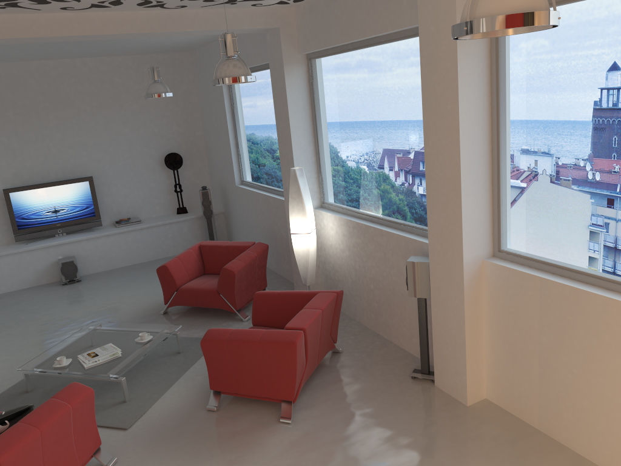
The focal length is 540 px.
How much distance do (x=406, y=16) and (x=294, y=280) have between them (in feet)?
12.2

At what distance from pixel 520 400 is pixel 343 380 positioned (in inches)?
60.7

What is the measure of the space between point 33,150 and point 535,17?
29.0 ft

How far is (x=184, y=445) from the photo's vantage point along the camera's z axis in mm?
4222

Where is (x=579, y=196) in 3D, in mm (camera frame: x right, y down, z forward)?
(1714, -234, 3428)

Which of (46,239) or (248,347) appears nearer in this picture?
(248,347)

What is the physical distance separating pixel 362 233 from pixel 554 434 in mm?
2605

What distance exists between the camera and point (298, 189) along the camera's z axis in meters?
5.94

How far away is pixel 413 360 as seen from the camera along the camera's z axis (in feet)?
16.9

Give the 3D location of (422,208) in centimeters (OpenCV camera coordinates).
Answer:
(102, -22, 487)

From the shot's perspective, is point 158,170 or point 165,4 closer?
point 165,4

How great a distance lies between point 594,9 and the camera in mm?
3096

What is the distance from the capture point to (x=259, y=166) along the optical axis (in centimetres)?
824

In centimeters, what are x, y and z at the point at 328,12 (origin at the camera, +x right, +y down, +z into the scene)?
(18, -220, 537)

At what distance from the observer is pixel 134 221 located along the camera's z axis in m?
9.43

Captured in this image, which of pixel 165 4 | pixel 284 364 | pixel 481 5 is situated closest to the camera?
pixel 481 5

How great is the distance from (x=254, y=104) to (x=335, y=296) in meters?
3.97

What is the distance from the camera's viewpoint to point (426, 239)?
481 centimetres

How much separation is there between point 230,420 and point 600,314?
9.56 ft

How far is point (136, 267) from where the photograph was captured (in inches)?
359

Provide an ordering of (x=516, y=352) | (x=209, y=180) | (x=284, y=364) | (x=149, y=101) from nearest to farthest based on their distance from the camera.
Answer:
(x=516, y=352) < (x=284, y=364) < (x=149, y=101) < (x=209, y=180)

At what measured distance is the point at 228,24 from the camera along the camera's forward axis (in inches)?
224

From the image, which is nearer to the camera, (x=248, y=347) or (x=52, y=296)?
(x=248, y=347)
